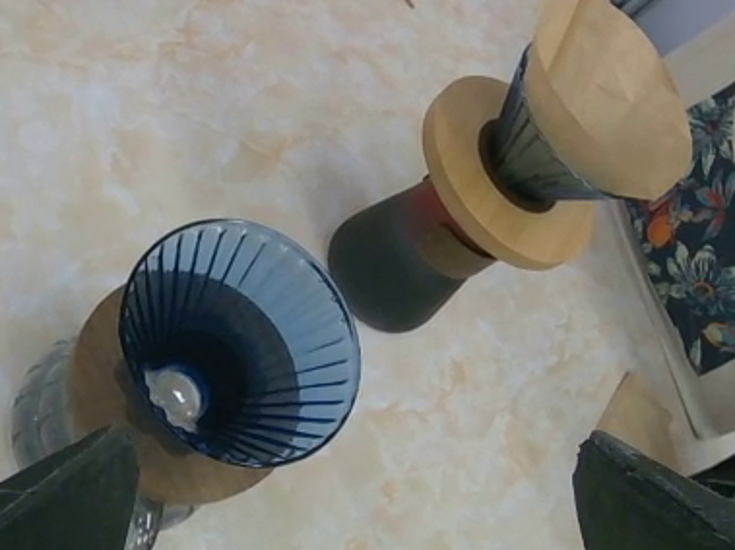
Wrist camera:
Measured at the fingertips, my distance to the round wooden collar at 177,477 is one hundred fifty-one millimetres.
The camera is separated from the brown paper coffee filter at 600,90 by three hundred seventy-one millimetres.
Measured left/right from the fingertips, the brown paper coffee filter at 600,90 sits one hundred twenty-two millimetres right.
